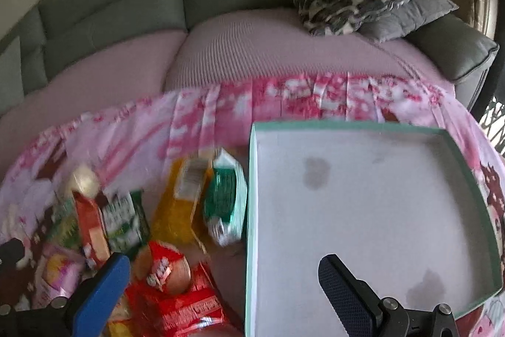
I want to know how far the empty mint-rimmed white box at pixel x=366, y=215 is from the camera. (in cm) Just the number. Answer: 19.3
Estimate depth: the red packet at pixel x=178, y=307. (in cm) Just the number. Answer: 13.9
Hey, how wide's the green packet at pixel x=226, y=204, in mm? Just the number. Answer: 35
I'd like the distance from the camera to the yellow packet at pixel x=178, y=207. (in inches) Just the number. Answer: 7.6
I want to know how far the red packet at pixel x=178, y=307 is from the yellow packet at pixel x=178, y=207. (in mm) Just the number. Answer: 85
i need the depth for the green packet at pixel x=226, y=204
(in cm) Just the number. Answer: 17.3
